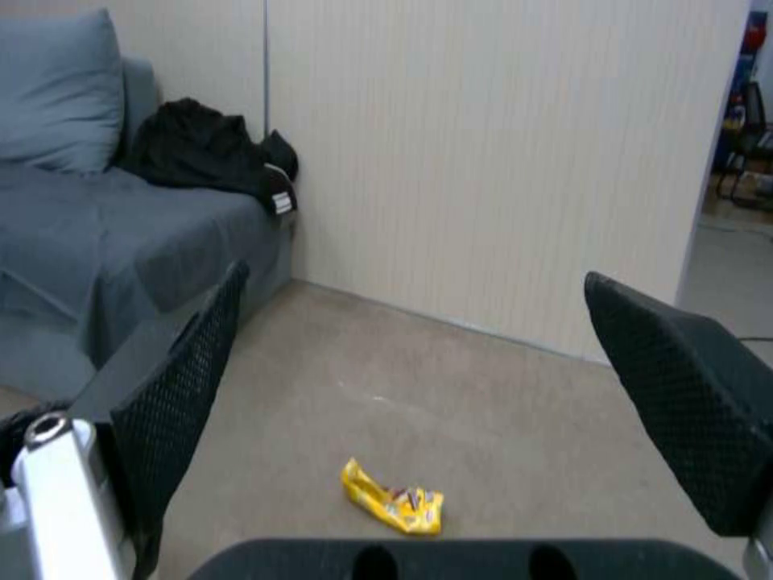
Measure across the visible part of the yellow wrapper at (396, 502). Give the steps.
Physical size ≈ 17.8 cm
Endpoints: (341, 481), (439, 519)
Apparent size = √((439 − 341)² + (519 − 481)²) = 105 px
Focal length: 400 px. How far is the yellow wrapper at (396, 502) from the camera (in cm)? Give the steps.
Distance = focal length × physical size ÷ apparent size = 400 × 17.8 ÷ 105 = 67.8 cm
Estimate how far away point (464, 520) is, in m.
0.708
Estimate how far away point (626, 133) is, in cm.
104.9
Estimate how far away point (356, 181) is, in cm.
132.0
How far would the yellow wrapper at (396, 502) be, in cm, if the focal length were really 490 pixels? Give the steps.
Distance = focal length × physical size ÷ apparent size = 490 × 17.8 ÷ 105 = 83.1 cm
